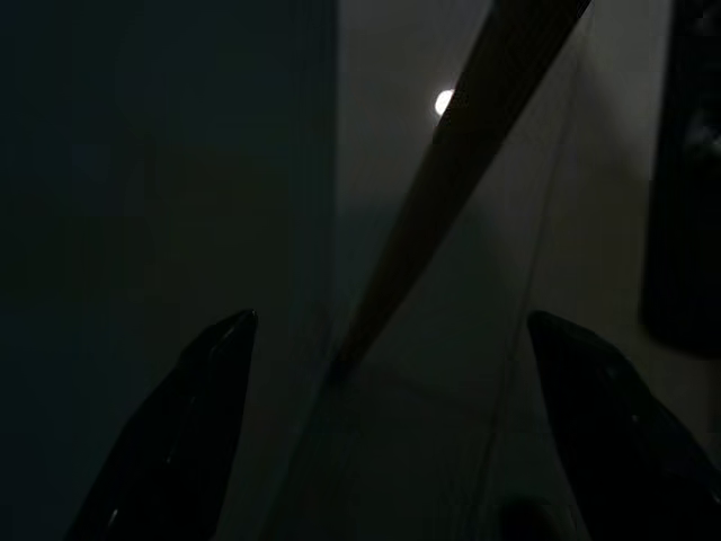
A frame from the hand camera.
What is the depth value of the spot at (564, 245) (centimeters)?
Estimated at 84.0 centimeters.
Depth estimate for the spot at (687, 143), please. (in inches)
I'd say 37.3 inches.
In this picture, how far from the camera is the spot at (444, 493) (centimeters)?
The spot at (444, 493) sits about 64.6 centimeters away.
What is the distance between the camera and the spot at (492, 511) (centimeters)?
The camera is 63.9 centimeters from the spot at (492, 511).
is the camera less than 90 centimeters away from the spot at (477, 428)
yes
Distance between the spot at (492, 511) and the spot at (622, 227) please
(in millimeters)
roughly 579 millimeters
